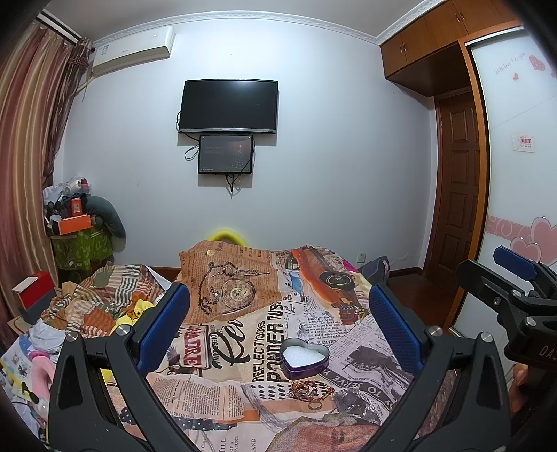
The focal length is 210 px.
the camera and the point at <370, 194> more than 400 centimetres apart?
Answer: No.
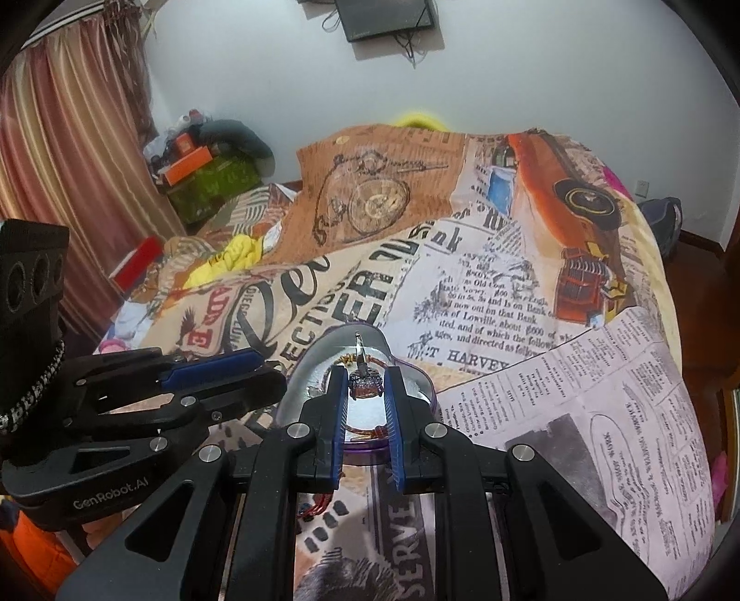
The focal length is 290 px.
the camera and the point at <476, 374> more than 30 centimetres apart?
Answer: No.
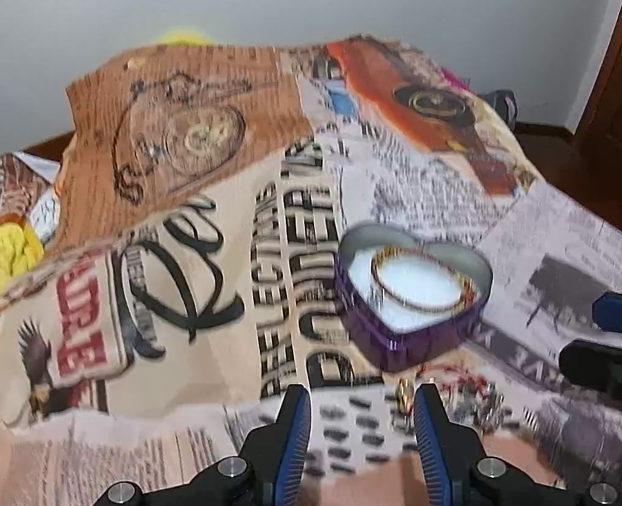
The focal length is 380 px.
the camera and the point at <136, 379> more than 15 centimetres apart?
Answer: Yes.
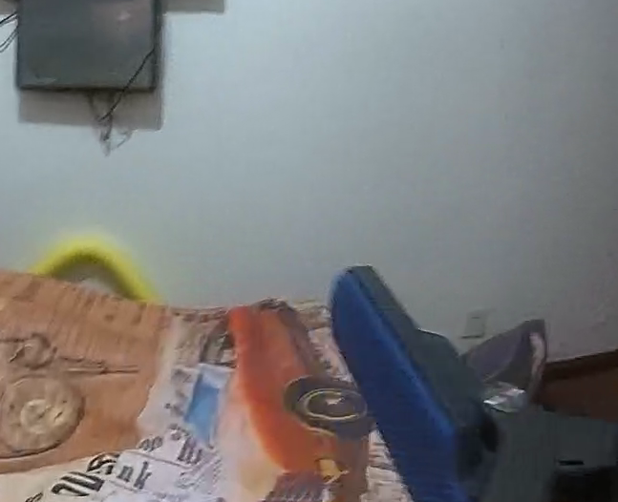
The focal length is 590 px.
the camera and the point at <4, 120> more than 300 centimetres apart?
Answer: No.
